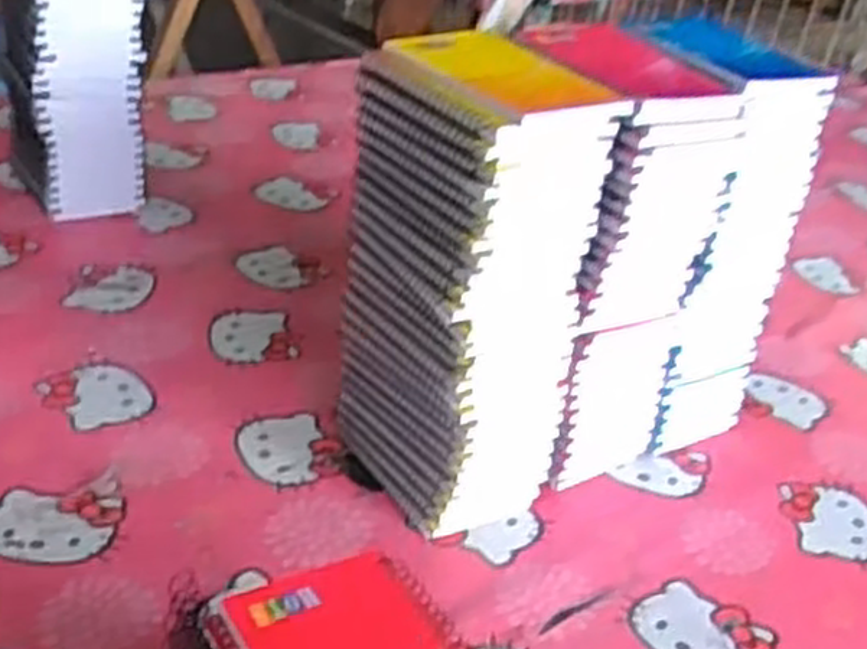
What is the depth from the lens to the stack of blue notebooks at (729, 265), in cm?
78.3
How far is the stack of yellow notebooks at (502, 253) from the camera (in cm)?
70.3
